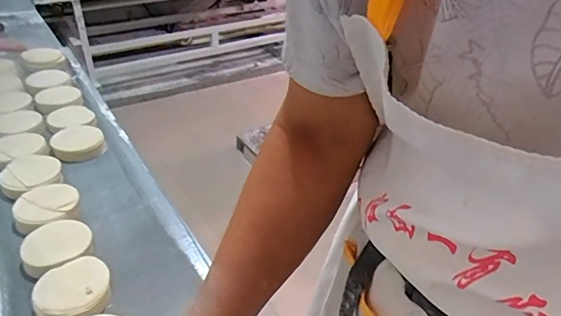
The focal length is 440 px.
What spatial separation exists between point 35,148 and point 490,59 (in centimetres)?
81.0

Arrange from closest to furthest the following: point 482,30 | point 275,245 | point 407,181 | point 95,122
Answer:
point 482,30 < point 407,181 < point 275,245 < point 95,122

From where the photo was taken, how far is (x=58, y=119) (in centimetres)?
89.8

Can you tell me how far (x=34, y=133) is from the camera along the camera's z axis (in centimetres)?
84.8

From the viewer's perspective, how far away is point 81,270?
1.956ft

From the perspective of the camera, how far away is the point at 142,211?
73.9cm

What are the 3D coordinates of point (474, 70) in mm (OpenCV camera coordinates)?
(90, -41, 202)

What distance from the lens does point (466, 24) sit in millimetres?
197

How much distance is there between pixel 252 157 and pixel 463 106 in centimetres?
224.3

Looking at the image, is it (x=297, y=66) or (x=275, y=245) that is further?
(x=275, y=245)

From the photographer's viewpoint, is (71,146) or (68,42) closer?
(71,146)

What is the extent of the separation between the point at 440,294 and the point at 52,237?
0.552m

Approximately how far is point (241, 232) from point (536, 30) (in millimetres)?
302

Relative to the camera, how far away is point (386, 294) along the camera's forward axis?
16.13 inches

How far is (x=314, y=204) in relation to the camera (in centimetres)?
41.8

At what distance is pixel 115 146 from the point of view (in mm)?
881

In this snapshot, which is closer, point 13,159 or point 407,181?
point 407,181

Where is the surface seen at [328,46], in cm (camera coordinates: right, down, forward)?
(3.3, -7.6, 30.0)

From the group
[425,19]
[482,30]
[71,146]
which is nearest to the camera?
[482,30]

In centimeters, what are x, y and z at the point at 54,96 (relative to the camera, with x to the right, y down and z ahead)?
(-48.5, -13.2, 96.8)

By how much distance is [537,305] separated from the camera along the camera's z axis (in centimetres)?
25.5

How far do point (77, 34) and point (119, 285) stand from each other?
2367mm

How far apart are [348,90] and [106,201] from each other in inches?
21.47
